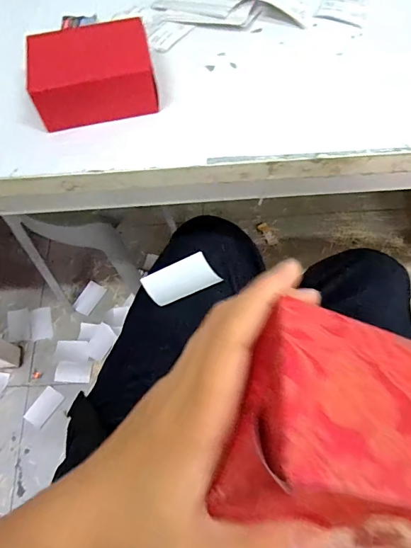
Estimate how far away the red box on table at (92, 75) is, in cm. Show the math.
Edge pixels: (26, 88), (152, 64)
Physical size ≈ 11.8 cm
Size in pixels = √((152 - 26)² + (88 - 64)²) = 128 px
Focal length ≈ 410 px
Depth = focal length × physical size / size in pixels = 410 × 11.8 / 128 = 37.8 cm
